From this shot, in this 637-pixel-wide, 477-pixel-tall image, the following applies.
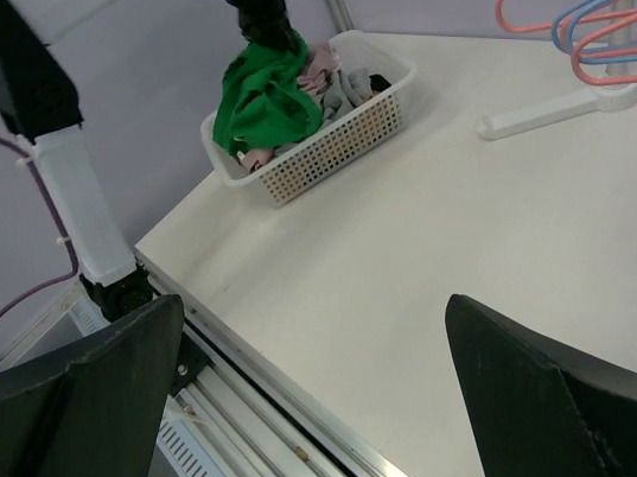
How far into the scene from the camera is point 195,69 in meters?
0.901

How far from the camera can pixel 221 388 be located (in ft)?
1.965

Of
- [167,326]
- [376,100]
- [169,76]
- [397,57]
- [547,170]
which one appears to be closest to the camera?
[167,326]

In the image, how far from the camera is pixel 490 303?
52.4cm

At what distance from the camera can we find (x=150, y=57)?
83.7 centimetres

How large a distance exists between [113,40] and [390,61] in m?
0.472

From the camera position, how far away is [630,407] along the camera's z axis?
62 millimetres

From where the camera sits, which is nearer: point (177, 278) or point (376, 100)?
point (376, 100)

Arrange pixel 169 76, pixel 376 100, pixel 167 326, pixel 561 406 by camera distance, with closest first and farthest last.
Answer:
pixel 561 406 → pixel 167 326 → pixel 376 100 → pixel 169 76

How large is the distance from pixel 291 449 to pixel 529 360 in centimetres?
47.3

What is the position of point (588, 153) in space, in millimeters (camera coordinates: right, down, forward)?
(353, -111, 601)

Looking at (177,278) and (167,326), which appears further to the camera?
(177,278)

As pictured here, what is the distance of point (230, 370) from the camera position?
613 millimetres

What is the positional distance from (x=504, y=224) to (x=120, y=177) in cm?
68.4

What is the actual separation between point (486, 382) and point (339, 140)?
64.2cm

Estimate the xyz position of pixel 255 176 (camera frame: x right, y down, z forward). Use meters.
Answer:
(-0.093, -0.092, 0.689)

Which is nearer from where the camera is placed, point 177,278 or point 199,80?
point 177,278

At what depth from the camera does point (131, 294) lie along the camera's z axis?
0.599 metres

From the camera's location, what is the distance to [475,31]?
0.883 metres

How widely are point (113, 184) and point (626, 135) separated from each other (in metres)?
0.832

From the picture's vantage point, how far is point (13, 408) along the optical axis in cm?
6.7

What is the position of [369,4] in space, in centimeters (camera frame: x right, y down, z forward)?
(11.1, -51.0, 100.9)

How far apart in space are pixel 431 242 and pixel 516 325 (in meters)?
0.509
